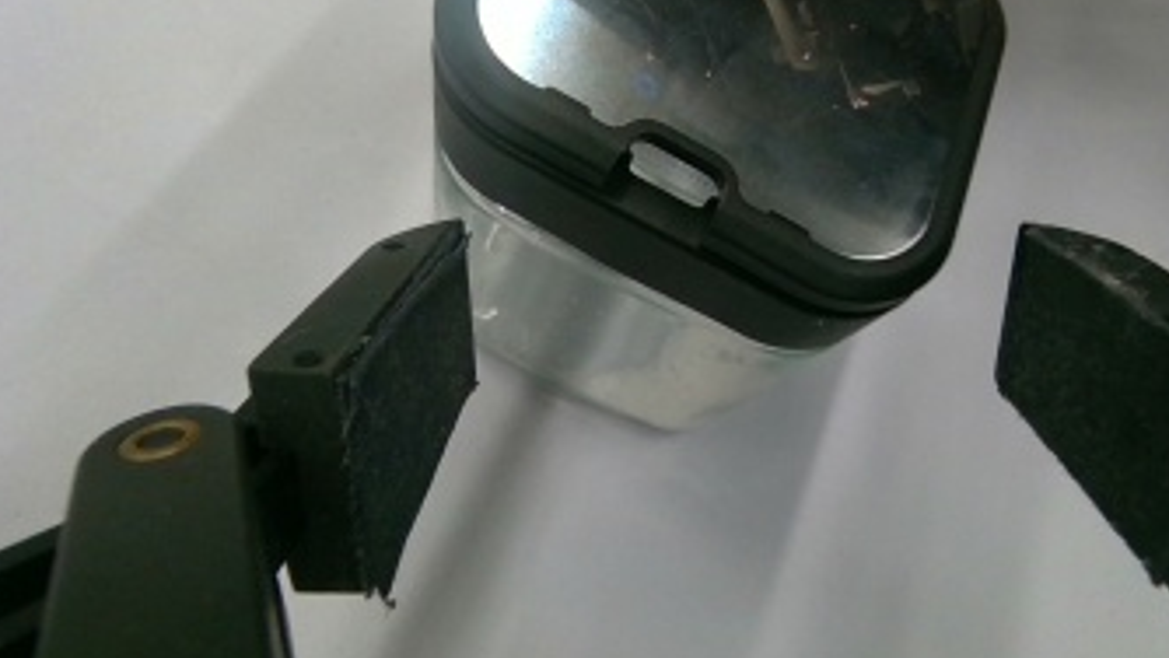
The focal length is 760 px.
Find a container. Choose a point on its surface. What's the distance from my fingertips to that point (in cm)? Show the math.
Where the fingertips would meet: at (729, 272), depth ≈ 11.2 cm
Container: at (715, 124), depth ≈ 9.8 cm
Ahead = object depth - fingertip depth = 9.8 - 11.2 = -1.4 cm
Right of the fingertips ≈ -0.3 cm
Down from the fingertips ≈ -1.9 cm
Total distance = sqrt(ahead^2 + right^2 + down^2) = sqrt((-1.4)^2 + (-0.3)^2 + (-1.9)^2) = 2.4 cm
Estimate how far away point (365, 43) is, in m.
0.188
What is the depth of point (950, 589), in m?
0.173
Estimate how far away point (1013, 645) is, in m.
0.171
